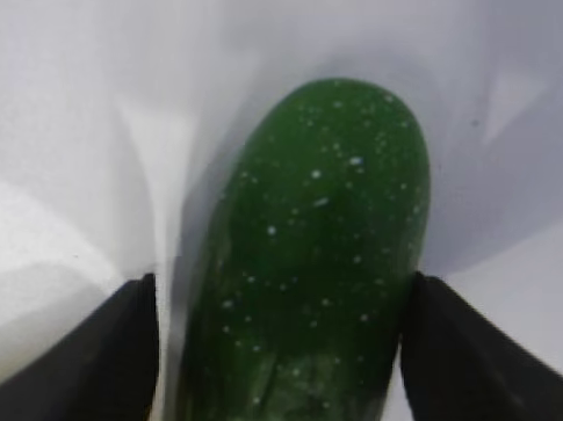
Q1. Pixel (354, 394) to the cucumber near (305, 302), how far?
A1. 21mm or so.

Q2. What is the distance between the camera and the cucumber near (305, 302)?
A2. Somewhere near 97mm.

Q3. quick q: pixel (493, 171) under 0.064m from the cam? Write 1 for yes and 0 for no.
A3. 0

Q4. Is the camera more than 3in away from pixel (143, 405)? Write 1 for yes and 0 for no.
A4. 1

